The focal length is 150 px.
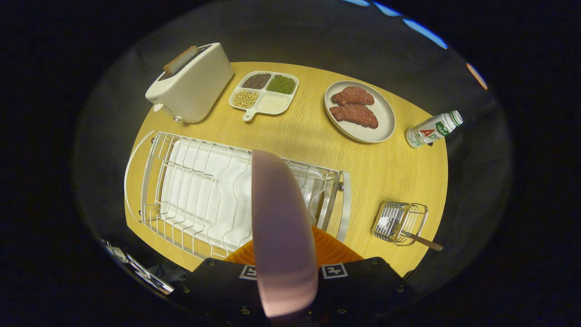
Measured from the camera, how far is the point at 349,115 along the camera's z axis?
32.1 cm

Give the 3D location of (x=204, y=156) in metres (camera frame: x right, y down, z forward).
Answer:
(-0.204, -0.033, 0.289)

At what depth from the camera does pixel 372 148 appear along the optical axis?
1.074ft

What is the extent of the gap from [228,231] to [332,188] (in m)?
0.237

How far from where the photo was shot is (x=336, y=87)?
1.107 feet

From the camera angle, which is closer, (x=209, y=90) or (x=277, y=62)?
(x=209, y=90)

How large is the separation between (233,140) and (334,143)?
8.99 inches

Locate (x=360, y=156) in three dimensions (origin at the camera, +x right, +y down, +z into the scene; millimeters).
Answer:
(152, -36, 323)

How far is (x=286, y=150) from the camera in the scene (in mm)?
316

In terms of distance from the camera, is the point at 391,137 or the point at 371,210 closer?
the point at 371,210

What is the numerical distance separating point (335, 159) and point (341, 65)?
0.388 meters

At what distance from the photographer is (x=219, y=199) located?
0.278 metres

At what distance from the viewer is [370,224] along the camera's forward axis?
29.3cm

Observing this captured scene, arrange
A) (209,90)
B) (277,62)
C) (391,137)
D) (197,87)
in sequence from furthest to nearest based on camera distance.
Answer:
(277,62)
(391,137)
(209,90)
(197,87)

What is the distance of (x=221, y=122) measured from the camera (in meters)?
0.320

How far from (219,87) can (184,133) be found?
170 mm

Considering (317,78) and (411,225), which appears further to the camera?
(317,78)

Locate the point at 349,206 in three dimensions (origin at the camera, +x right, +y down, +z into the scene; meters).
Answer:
(0.069, 0.054, 0.175)

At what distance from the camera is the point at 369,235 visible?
0.945 feet

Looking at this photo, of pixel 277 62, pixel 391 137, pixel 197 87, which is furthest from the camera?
pixel 277 62

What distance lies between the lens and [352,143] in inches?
12.89

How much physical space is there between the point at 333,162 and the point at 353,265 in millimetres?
270

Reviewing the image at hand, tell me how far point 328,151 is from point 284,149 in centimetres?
9.7
